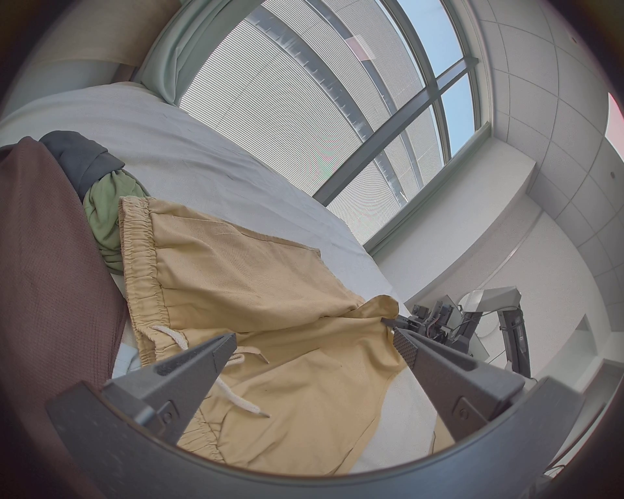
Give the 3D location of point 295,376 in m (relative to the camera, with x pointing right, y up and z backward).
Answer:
(-0.020, -0.157, -0.178)

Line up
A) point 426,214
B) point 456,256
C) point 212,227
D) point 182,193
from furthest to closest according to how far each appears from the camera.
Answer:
point 426,214
point 456,256
point 182,193
point 212,227

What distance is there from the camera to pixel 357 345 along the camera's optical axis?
12.56 inches

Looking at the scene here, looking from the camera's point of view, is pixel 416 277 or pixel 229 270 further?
pixel 416 277

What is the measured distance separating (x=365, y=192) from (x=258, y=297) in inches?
64.47

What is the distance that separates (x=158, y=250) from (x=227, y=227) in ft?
0.40

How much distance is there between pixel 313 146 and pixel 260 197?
909mm

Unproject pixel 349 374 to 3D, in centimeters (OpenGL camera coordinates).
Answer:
(6.3, -20.7, -23.7)

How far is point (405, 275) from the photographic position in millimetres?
1866

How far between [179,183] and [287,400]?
39.0 cm

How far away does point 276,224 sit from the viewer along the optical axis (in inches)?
18.07

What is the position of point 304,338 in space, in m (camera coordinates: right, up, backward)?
(-0.011, -0.125, -0.221)

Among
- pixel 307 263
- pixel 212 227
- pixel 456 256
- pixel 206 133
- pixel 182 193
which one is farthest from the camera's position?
pixel 456 256

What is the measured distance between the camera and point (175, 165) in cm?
27.4

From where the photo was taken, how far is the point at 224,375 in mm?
121

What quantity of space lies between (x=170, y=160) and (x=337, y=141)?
1.26 m

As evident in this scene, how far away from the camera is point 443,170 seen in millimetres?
1625

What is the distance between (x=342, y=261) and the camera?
2.187 feet

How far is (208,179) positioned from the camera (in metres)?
0.34

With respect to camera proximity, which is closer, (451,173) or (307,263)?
(307,263)

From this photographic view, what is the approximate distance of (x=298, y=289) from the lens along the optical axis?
29.1cm

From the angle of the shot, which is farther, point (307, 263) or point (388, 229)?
point (388, 229)

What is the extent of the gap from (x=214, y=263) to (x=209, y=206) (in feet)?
0.64
